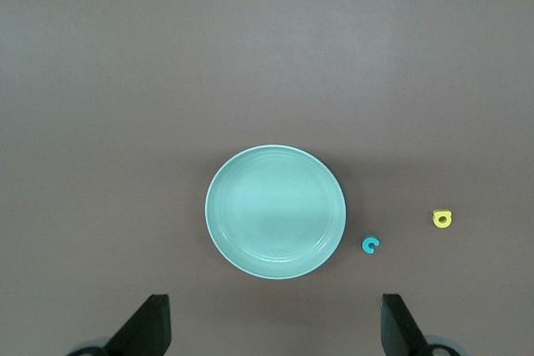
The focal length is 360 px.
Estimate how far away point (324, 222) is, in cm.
52.3
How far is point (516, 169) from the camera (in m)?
0.498
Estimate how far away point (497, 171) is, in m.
0.500
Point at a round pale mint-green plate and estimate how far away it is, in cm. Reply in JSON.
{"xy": [274, 201], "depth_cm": 52.2}
